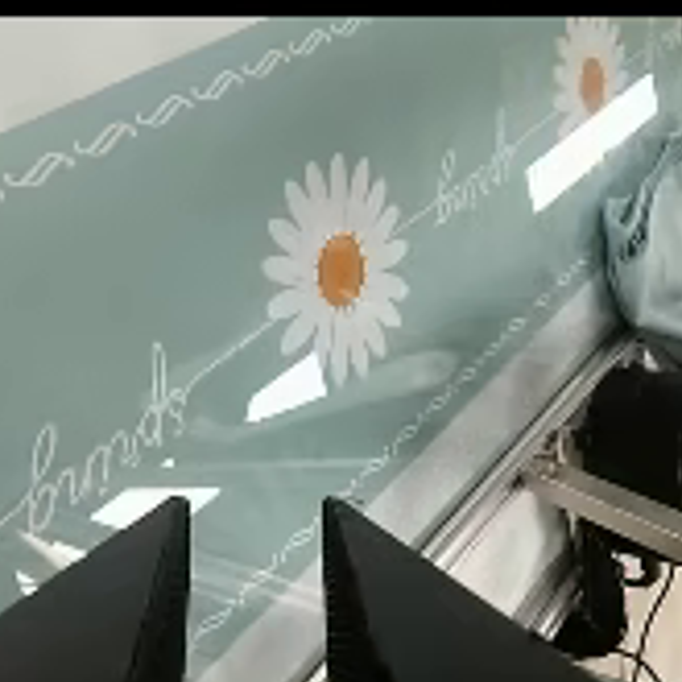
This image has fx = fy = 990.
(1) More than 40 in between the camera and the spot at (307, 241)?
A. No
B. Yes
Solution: A.
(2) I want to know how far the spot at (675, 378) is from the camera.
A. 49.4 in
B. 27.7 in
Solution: B.
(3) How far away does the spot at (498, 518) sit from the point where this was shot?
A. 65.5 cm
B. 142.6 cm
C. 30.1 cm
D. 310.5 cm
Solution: A.
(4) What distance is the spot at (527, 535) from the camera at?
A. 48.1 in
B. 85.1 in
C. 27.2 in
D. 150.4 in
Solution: C.
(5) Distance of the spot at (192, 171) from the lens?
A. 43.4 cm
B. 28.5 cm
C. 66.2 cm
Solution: A.
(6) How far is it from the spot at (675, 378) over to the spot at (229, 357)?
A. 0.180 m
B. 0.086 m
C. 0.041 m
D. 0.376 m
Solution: D.
